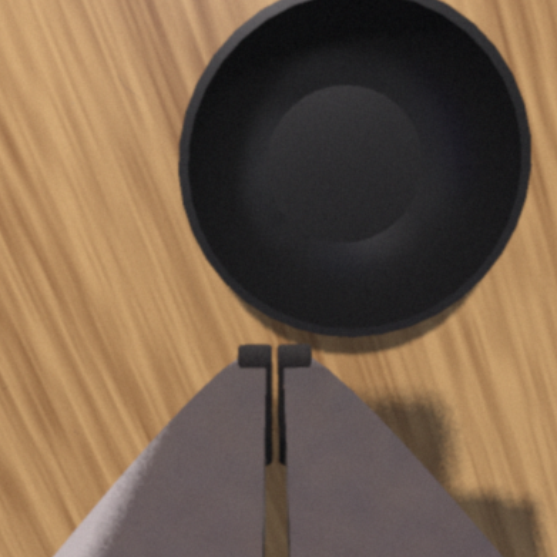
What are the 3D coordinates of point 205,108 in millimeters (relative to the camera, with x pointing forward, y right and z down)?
(156, -22, -51)

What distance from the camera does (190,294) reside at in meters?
0.20

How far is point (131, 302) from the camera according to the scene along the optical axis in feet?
0.66

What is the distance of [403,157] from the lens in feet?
0.60

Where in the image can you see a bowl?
(355, 158)

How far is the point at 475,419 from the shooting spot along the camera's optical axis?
211 millimetres

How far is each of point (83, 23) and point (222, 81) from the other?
0.06 meters

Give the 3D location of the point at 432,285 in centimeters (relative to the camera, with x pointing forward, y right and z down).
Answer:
(17.2, 5.0, 0.2)

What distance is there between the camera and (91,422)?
0.21 m

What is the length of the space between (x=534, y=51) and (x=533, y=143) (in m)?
0.03

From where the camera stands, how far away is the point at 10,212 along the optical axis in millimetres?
194

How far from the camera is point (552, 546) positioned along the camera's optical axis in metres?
0.22

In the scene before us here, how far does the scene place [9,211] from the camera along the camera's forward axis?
0.19m
